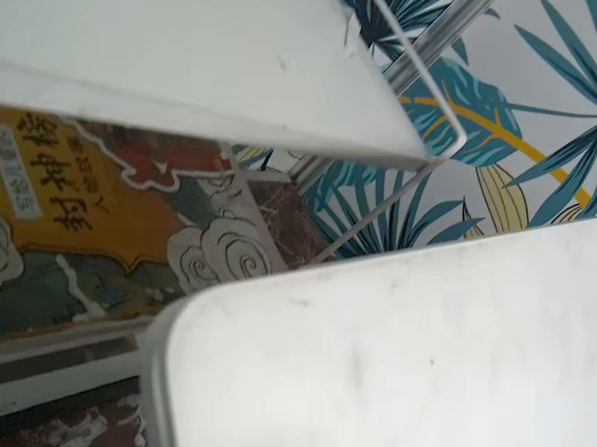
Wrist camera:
> Distance of the spot at pixel (471,260) from the lens? In centimetres, please.
approx. 12.1 centimeters
> I'd like to know which is nearer the camera: the spot at pixel (58,206) or the spot at pixel (587,124).
the spot at pixel (58,206)
> Under 53 centimeters from the camera, the spot at pixel (32,372)? Return a boolean.
true
> So how far away from us is the spot at pixel (140,206) in this picture? In centimetres, please.
approx. 31.3 centimeters
> Work out how far the spot at pixel (480,110) is from the camera's viewpoint. In centimetres, please.
approx. 78.0 centimeters
